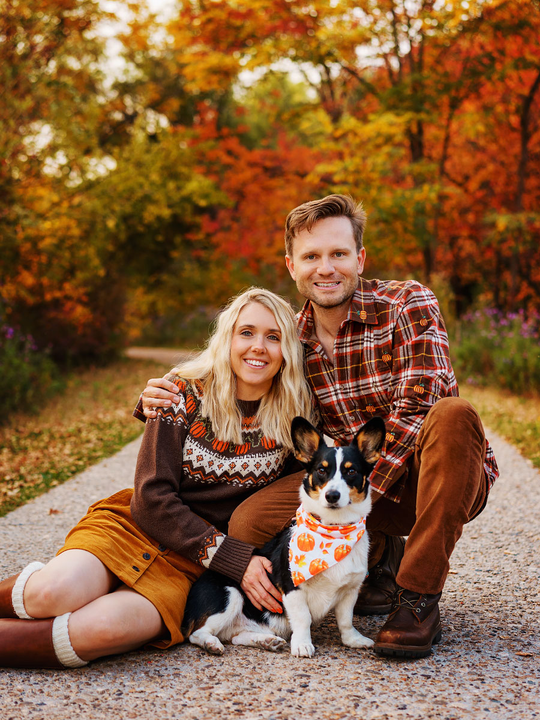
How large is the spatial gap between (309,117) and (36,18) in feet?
17.7

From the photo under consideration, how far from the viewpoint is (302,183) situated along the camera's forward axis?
46.9ft

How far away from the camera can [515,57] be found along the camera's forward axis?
39.3 ft

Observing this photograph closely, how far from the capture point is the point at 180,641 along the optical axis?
9.51 ft

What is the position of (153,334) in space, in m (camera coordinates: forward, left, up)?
(22.58, 3.82, 0.83)

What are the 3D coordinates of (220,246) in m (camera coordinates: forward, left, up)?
(17.52, 1.26, 2.87)

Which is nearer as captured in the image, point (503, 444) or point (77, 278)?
point (503, 444)

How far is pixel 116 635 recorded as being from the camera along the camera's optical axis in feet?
8.67

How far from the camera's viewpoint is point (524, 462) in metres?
6.57

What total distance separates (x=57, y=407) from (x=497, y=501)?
20.3 ft

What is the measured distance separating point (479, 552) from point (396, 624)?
1.76 m

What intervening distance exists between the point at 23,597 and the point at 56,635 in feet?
0.67

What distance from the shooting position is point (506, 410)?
864cm

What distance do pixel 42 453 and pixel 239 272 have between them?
44.7ft

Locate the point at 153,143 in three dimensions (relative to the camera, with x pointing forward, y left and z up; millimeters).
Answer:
(18516, 3132, 5806)

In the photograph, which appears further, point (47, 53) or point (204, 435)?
point (47, 53)

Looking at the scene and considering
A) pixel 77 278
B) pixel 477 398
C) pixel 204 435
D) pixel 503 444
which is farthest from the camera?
pixel 77 278

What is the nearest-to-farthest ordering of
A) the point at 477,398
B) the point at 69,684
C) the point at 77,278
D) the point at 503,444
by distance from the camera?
the point at 69,684
the point at 503,444
the point at 477,398
the point at 77,278

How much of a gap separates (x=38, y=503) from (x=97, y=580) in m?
2.89

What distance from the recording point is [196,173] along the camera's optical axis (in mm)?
16953

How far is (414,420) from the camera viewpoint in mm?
3055

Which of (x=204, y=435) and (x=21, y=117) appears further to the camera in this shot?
(x=21, y=117)

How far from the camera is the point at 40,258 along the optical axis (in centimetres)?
1136
